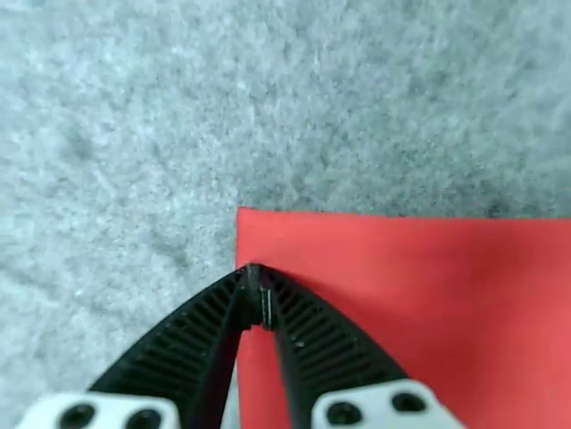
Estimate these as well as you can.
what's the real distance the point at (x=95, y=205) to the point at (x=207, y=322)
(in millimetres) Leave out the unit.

73

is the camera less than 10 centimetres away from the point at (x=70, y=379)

nope

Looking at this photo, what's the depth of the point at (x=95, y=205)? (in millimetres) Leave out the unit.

147

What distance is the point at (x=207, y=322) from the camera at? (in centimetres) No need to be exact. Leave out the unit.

10

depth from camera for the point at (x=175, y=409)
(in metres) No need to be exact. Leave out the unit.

0.07

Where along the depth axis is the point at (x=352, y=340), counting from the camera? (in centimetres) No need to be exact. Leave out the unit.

9

